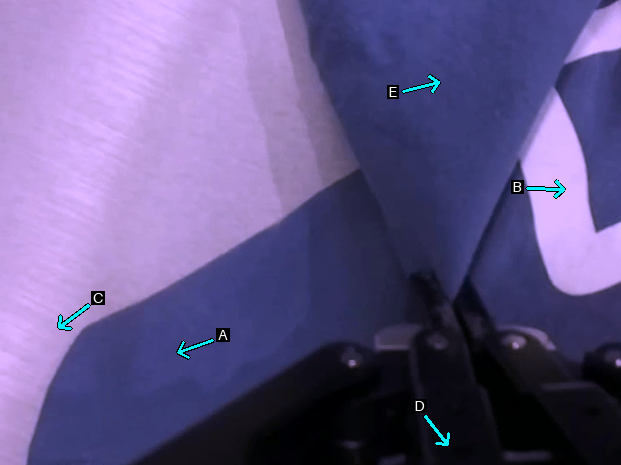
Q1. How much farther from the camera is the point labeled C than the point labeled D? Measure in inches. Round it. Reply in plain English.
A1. With the point labeled D set to zero depth, the point labeled C sits at 5 in.

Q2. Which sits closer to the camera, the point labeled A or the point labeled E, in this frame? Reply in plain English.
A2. Between the point labeled A and the point labeled E, the lens is nearest to the point labeled E.

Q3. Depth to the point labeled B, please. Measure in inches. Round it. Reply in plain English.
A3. The point labeled B has a depth from the camera of 7 in.

